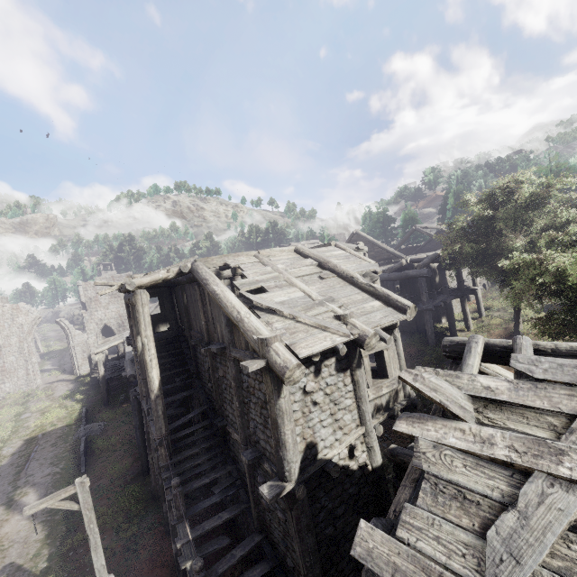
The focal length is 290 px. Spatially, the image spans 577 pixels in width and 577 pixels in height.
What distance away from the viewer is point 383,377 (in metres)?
9.37

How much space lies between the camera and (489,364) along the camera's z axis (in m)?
5.46

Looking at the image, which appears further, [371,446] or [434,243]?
[434,243]

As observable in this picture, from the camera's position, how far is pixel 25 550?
12.2 m

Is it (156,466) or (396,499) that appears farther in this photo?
(156,466)

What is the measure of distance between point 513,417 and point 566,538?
1.19 metres

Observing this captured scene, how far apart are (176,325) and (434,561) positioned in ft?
45.5

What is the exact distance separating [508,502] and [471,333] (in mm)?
20670

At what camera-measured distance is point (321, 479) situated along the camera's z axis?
7.20 meters

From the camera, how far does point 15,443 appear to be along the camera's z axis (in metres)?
21.1

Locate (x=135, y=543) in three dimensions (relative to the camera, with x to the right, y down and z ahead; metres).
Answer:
(-6.33, 10.55, 11.95)

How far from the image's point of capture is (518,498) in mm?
2943

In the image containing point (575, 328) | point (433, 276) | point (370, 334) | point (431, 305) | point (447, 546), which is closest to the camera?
point (447, 546)

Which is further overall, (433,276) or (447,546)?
(433,276)

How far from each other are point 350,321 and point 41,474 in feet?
69.6

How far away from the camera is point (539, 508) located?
281 centimetres

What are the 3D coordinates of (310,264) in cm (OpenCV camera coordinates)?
(90, -97, 1170)

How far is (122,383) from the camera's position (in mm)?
29844

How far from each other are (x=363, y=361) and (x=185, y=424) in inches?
607

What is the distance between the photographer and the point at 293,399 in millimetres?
7113

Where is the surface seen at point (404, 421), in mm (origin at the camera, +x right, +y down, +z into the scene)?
(1711, 1964, 4262)

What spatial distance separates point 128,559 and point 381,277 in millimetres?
19984

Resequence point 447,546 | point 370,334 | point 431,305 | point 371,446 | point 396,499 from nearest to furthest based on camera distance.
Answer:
point 447,546, point 396,499, point 370,334, point 371,446, point 431,305
